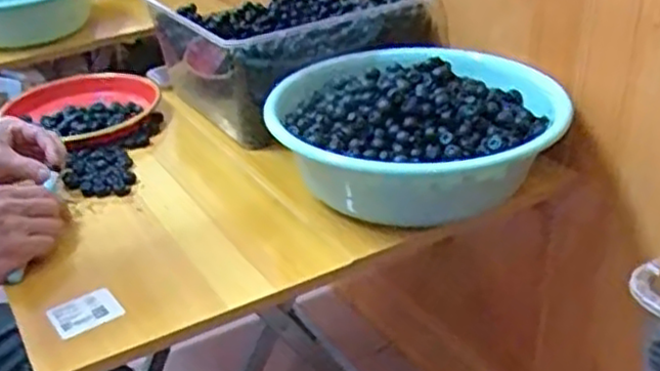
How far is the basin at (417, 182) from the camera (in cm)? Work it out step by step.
Edge pixels: (263, 117), (573, 117)
Real span ≈ 33.1 cm
Apparent span = 573 - 263 = 310 px
Focal length ≈ 740 px
Distance from the camera = focal length · real span / apparent span = 740 · 33.1 / 310 = 79.0 cm
